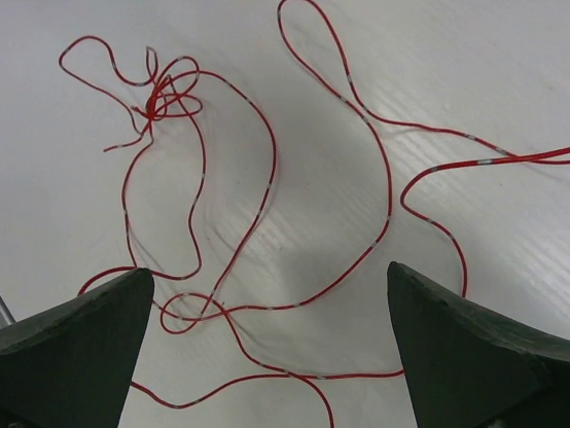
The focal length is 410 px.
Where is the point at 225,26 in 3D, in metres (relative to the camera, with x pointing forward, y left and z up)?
(0.223, 0.032, 0.103)

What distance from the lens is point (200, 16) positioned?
23.0 centimetres

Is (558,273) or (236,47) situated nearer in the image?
(558,273)

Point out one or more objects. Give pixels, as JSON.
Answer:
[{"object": "red wire", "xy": [158, 100]}]

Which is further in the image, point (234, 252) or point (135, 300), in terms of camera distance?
point (234, 252)

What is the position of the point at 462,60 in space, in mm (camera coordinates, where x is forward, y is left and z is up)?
(178, -77, 67)

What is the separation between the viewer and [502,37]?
0.172 meters

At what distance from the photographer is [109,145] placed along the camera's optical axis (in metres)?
0.250

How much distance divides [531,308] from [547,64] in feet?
0.326

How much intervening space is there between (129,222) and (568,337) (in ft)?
0.741

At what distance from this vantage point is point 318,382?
195mm

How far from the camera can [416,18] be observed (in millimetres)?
186

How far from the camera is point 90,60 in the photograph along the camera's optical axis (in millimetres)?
259

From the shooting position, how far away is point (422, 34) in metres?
0.185

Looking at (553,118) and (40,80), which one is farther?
(40,80)

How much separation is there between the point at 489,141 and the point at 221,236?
0.136m

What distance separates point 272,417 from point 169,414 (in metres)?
0.064

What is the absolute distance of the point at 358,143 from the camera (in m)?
0.193
